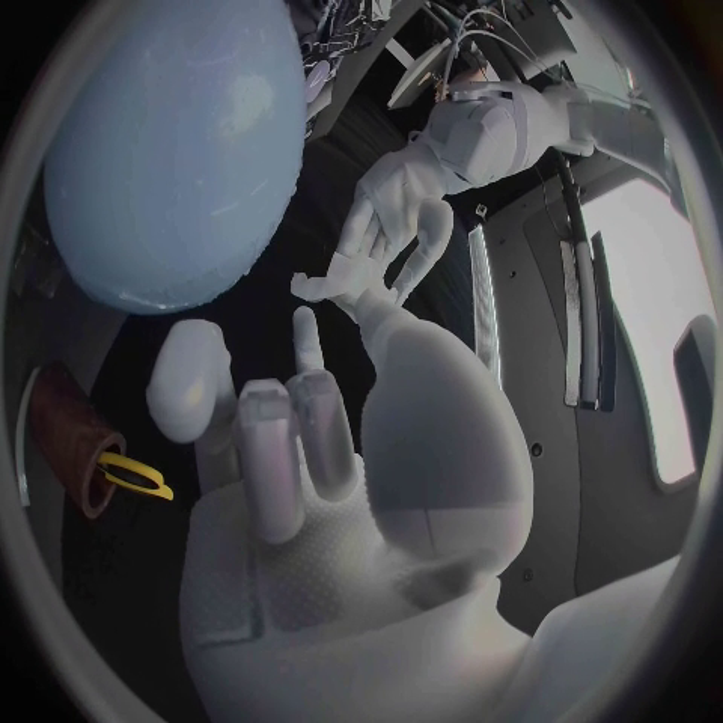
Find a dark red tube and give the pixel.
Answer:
[68, 437]

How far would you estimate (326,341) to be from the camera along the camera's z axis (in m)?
0.706

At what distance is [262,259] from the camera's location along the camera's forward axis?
60.4 centimetres

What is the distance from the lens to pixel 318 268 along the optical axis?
0.721 meters

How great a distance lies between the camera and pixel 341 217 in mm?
842
